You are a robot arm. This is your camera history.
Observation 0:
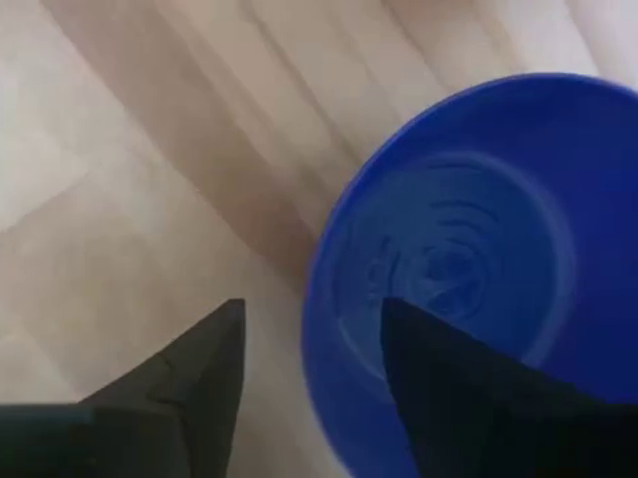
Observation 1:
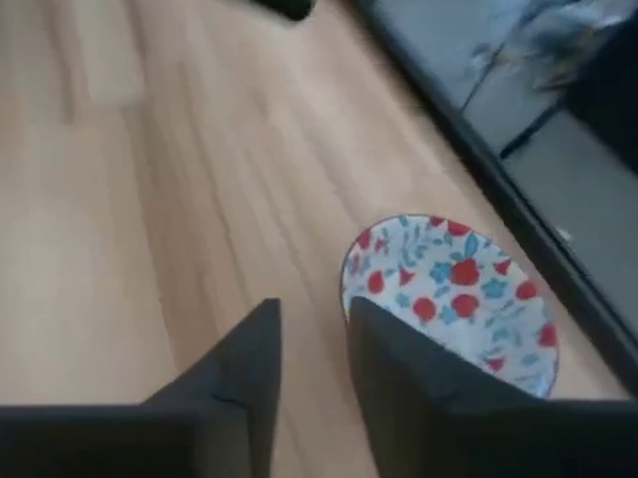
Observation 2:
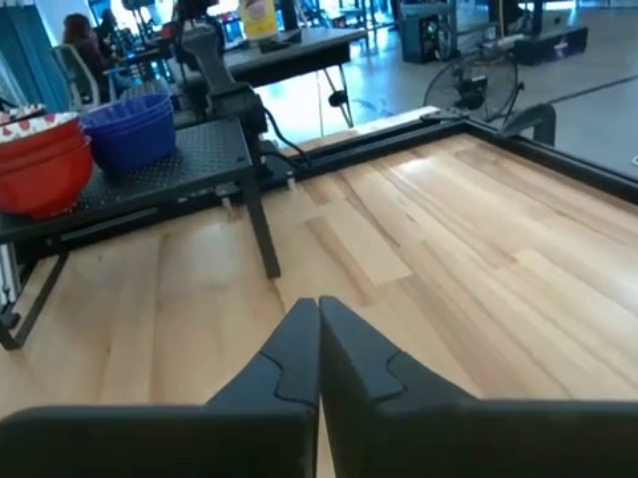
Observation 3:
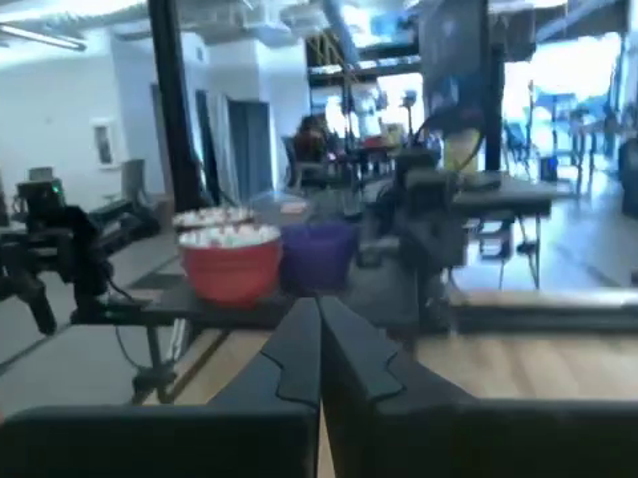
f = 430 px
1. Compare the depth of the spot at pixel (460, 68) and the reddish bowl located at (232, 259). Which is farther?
the spot at pixel (460, 68)
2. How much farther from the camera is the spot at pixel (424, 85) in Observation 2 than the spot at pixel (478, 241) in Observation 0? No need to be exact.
137 in
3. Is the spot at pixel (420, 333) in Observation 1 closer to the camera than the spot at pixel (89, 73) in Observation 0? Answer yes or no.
yes
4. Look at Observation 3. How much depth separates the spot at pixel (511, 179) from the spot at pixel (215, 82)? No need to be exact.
142 in
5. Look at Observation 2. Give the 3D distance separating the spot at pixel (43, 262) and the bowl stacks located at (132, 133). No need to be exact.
12 in
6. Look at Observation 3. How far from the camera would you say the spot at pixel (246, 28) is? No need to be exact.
188 in
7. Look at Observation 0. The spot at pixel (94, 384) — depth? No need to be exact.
5 in
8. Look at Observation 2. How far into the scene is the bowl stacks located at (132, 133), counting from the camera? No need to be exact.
18 in
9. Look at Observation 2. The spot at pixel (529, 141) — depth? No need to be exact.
25 in
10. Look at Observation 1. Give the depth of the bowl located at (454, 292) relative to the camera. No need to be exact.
11 in
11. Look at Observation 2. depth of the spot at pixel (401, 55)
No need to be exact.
189 in
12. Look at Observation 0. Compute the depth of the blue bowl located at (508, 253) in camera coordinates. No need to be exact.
6 in
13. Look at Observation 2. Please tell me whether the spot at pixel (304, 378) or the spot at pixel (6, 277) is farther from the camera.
the spot at pixel (6, 277)
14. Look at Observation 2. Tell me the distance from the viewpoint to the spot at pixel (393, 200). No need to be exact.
23 in
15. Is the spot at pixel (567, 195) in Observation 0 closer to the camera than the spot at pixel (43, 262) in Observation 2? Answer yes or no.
yes
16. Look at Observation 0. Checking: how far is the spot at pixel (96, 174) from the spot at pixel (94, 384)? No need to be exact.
3 in
